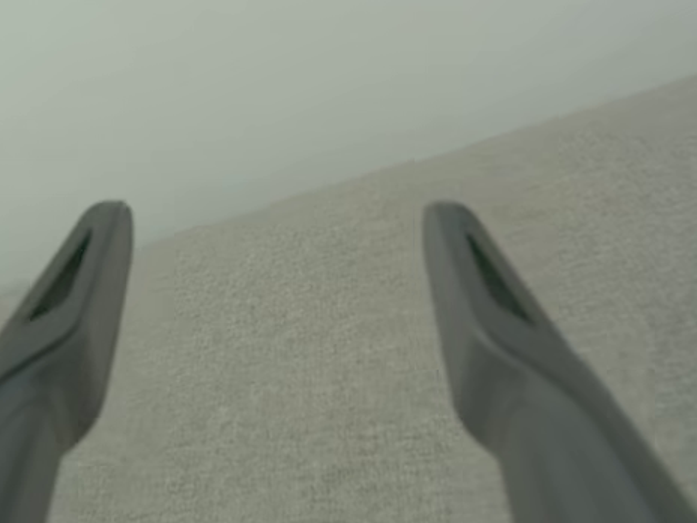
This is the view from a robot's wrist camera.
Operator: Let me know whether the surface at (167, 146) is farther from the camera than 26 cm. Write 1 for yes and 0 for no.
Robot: 1
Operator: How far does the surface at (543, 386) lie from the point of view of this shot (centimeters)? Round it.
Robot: It's roughly 8 cm from the lens.
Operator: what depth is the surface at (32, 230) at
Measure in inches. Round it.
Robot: Around 27 in.
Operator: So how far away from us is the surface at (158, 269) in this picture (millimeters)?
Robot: Maybe 462 mm.
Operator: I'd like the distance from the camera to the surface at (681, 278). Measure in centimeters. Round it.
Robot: 30 cm or so.
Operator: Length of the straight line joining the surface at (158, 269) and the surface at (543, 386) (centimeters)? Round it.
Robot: ~41 cm
